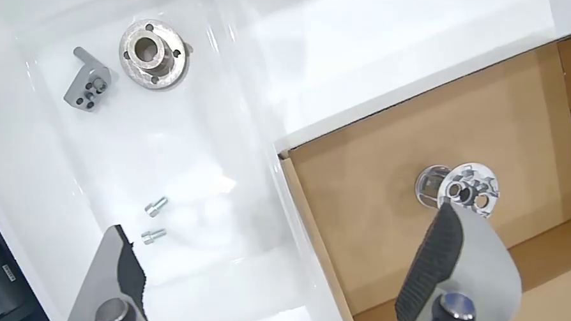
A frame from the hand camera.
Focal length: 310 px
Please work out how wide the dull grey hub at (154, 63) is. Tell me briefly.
About 2.4 inches across.
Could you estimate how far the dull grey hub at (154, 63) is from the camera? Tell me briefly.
It's about 10.1 inches away.
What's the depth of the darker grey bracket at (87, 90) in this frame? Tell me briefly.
10.3 inches from the camera.
